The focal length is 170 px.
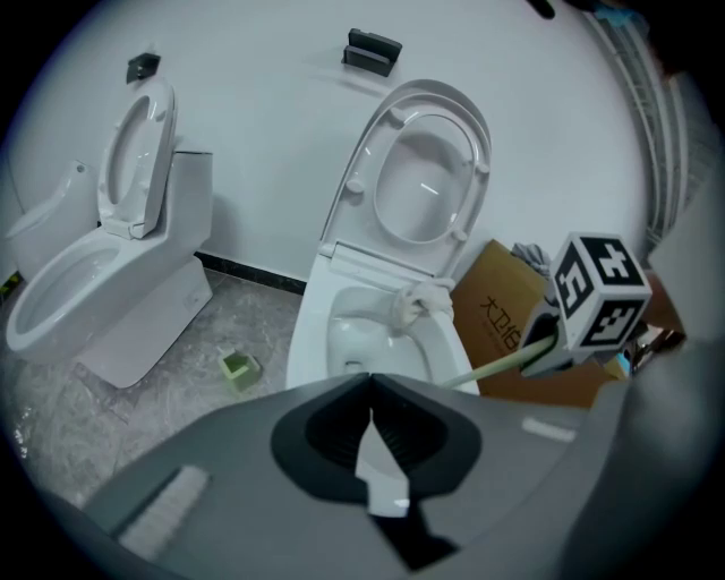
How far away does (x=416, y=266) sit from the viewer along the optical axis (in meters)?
0.47

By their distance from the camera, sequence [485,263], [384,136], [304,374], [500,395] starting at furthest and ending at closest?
[485,263]
[500,395]
[384,136]
[304,374]

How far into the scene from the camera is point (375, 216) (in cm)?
38.6

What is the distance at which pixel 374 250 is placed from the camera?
1.437ft

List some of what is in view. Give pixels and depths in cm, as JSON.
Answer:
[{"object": "toilet", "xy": [312, 340], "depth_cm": 23.6}, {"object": "brush handle", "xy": [499, 365], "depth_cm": 20.6}]

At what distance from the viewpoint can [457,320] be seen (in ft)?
2.65

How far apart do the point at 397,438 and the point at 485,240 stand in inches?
36.54

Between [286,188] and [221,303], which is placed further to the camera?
[221,303]

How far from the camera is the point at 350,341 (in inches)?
18.45

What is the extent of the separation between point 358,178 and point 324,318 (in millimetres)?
308

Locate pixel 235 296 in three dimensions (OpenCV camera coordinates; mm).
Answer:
(-621, 34, 692)

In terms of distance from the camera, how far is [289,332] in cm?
67.4

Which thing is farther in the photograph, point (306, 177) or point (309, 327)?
point (306, 177)

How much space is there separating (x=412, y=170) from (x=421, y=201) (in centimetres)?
8.6

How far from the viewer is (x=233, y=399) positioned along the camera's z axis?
40.3 centimetres

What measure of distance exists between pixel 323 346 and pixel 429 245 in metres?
0.37

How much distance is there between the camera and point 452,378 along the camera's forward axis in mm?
284

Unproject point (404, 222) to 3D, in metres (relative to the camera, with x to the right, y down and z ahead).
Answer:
(0.106, -0.184, 0.449)
